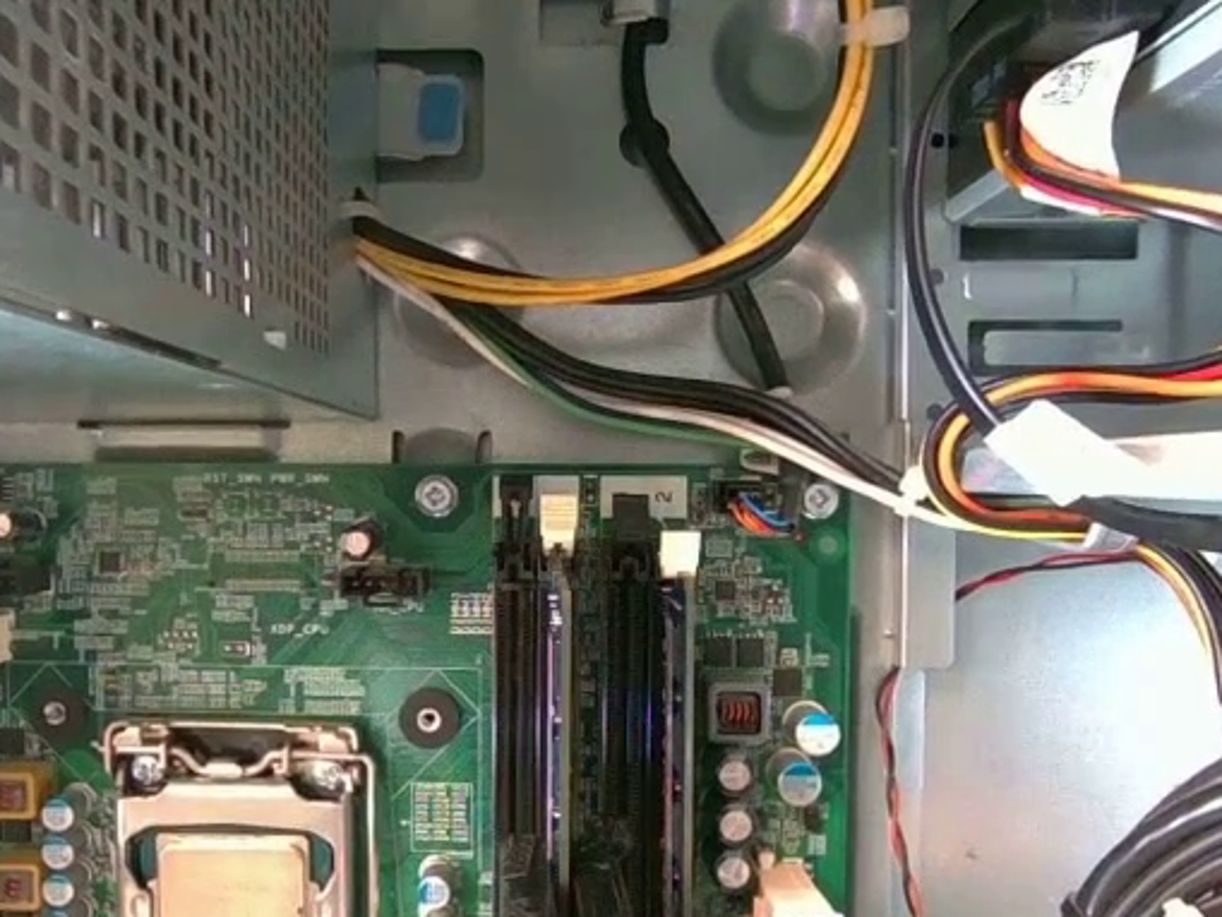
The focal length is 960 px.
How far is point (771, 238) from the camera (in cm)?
14.7
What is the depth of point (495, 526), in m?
0.182
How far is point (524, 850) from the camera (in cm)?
15.5
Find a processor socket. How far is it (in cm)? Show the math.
Location: (229, 879)
Endpoints: (115, 877), (377, 863)
Size in pixels = √((377 − 115)² + (877 − 863)²) = 262 px
Real size ≈ 5.0 cm
Depth = focal length × real size / size in pixels = 960 × 5.0 / 262 = 18.3 cm
